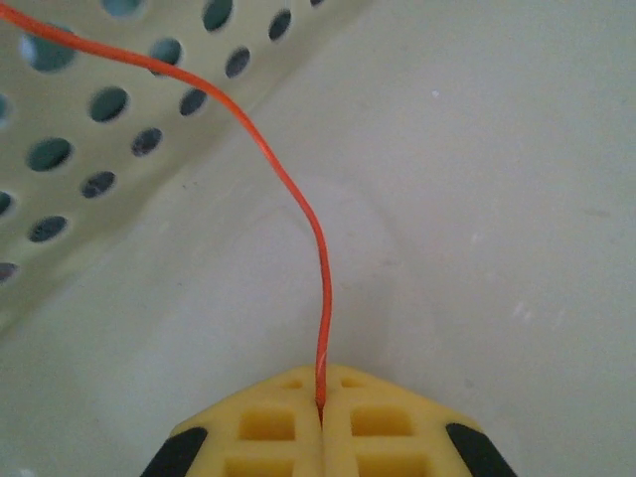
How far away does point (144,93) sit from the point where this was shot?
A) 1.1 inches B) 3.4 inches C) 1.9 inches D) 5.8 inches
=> B
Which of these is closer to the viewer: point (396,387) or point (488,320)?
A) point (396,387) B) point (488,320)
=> A
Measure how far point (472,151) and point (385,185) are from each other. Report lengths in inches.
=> 1.1 inches
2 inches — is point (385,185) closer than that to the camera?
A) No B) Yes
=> A
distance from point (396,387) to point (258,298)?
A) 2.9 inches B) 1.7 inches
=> B
